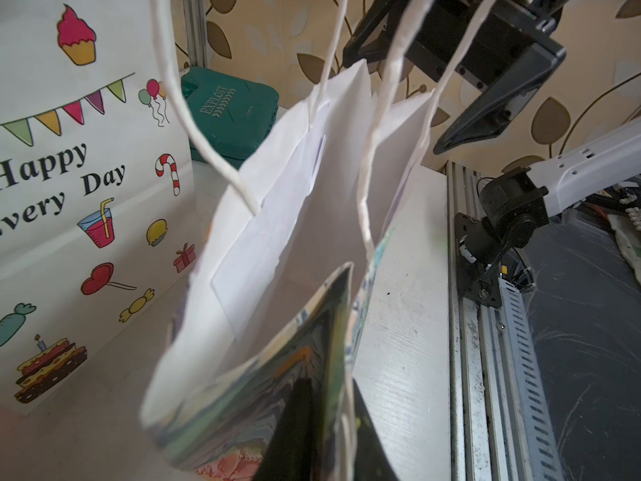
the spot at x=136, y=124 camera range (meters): 0.204
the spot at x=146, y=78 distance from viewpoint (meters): 0.195
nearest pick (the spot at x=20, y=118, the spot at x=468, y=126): spot at x=20, y=118
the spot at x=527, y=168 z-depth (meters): 0.383
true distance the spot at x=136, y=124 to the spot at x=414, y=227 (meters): 0.439
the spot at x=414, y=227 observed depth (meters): 0.504
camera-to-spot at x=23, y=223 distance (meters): 0.169
